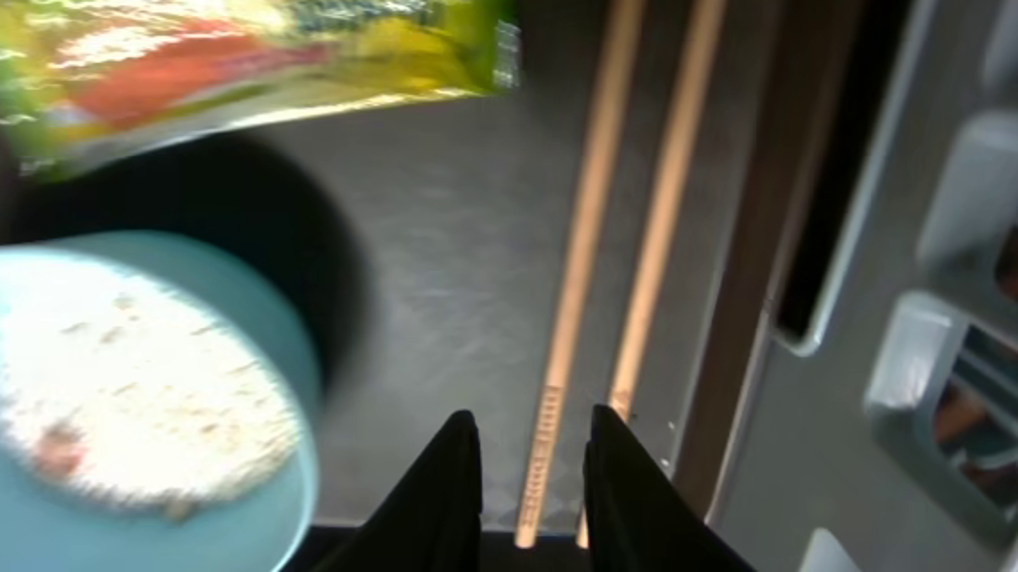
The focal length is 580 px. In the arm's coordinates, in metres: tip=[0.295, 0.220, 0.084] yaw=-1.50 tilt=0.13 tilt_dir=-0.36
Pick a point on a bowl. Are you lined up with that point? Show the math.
Bowl: at (27, 528)
Spot straight below the gripper: (507, 263)
Error right in the image ≈ -0.150 m
Error up in the image ≈ -0.078 m
Image right, in the arm's axes = (cos(yaw), sin(yaw)) = (cos(-1.50), sin(-1.50)) = (0.071, -0.997)
Image up, in the arm's axes = (-sin(yaw), cos(yaw)) = (0.997, 0.071)
Move = error right × image right + error up × image up = -0.150 × (0.071, -0.997) + (-0.078) × (0.997, 0.071) = (-0.088, 0.144) m
Goal = tip + move = (0.295, 0.220) + (-0.088, 0.144) = (0.207, 0.364) m
Distance to move = √((-0.088)² + 0.144²) = 0.169 m
Lined up (within 0.02 m)? 0.169 ≥ 0.02, so no
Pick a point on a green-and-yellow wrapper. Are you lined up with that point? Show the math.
Green-and-yellow wrapper: at (171, 40)
Spot straight below the gripper: (507, 263)
Error right in the image ≈ -0.088 m
Error up in the image ≈ 0.066 m
Image right, in the arm's axes = (cos(yaw), sin(yaw)) = (cos(-1.50), sin(-1.50)) = (0.071, -0.997)
Image up, in the arm's axes = (-sin(yaw), cos(yaw)) = (0.997, 0.071)
Move = error right × image right + error up × image up = -0.088 × (0.071, -0.997) + 0.066 × (0.997, 0.071) = (0.060, 0.092) m
Goal = tip + move = (0.295, 0.220) + (0.060, 0.092) = (0.355, 0.312) m
Distance to move = √(0.060² + 0.092²) = 0.110 m
Lined up (within 0.02 m)? 0.110 ≥ 0.02, so no
